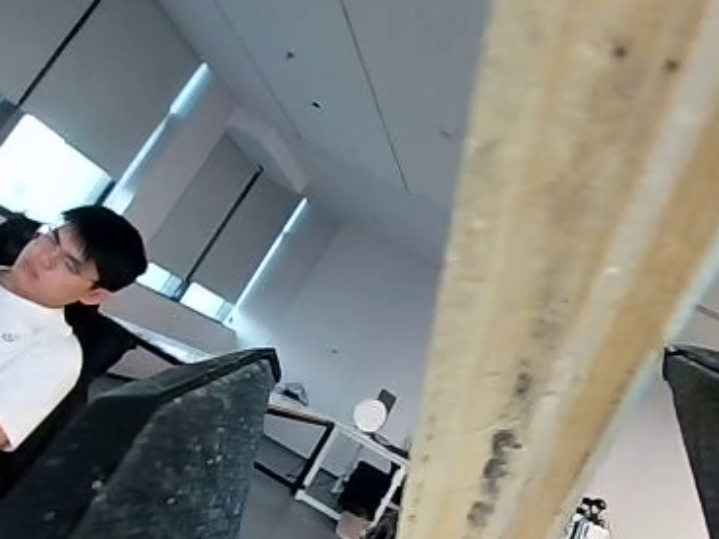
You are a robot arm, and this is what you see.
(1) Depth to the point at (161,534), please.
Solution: 6.8cm
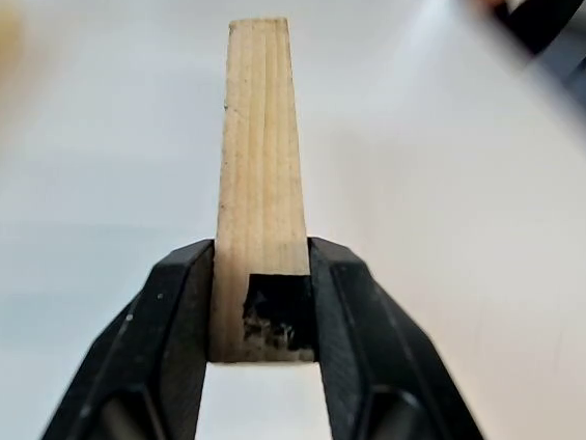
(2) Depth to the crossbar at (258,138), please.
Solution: 11.2cm
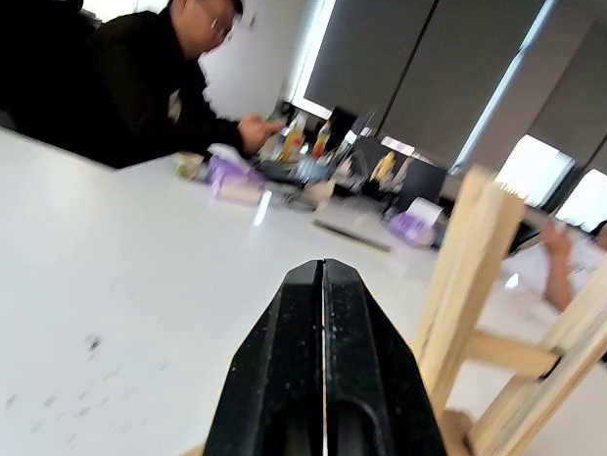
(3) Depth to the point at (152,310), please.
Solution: 30.2cm
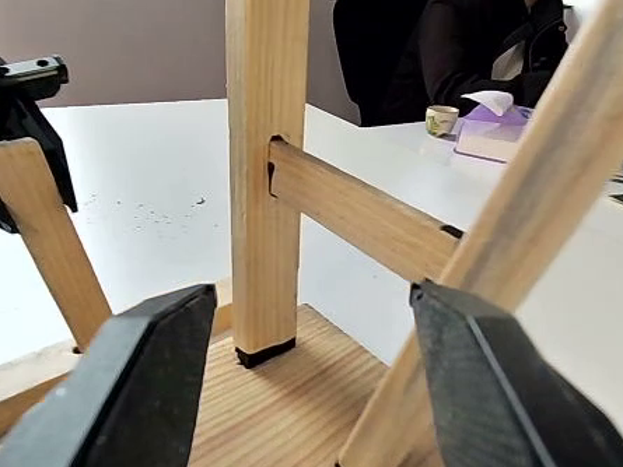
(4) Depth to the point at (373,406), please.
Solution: 16.5cm
